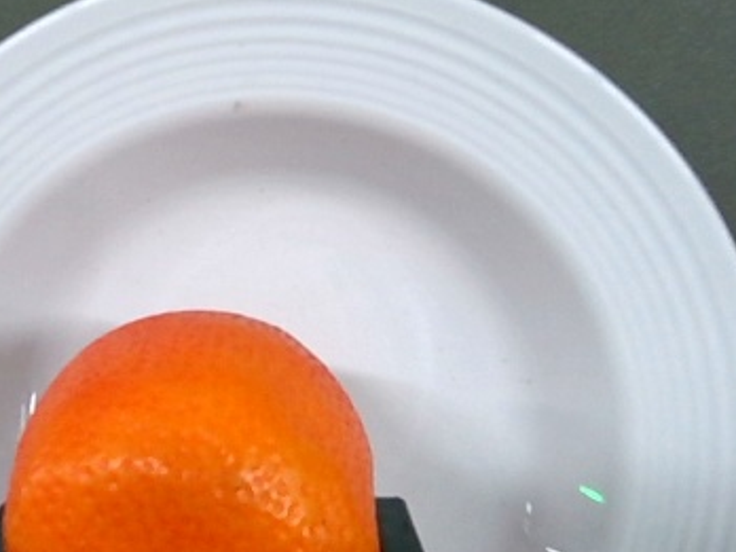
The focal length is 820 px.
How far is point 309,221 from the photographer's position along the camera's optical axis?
202 millimetres

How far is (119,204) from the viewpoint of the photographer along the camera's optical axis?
19.1 centimetres

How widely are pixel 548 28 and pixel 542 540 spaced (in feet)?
0.412

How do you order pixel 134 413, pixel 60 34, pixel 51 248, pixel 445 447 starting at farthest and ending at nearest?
pixel 445 447 → pixel 51 248 → pixel 60 34 → pixel 134 413

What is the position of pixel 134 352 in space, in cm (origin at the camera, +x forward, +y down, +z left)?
(13.7, 1.3, 4.0)

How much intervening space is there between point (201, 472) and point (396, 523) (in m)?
0.042

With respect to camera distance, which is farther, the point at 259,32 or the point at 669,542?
the point at 669,542

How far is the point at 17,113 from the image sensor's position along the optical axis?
0.172m

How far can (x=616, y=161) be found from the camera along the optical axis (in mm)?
181

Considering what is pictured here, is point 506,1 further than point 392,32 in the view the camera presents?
Yes

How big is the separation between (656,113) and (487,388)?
80 mm

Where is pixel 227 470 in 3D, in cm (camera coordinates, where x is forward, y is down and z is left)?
(12.1, 2.9, 2.1)

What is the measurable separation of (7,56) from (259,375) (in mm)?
93

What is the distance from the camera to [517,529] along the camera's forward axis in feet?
0.693

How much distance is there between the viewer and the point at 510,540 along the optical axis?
0.695ft

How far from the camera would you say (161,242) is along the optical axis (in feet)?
0.661

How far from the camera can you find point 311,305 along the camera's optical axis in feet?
0.681

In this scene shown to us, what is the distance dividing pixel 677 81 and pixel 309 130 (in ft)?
0.309

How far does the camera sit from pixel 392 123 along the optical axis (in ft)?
0.590

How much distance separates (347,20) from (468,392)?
0.315 feet

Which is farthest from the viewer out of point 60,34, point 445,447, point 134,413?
point 445,447

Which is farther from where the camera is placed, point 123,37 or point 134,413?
point 123,37

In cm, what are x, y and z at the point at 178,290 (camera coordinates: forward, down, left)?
(20.6, 0.4, 4.9)
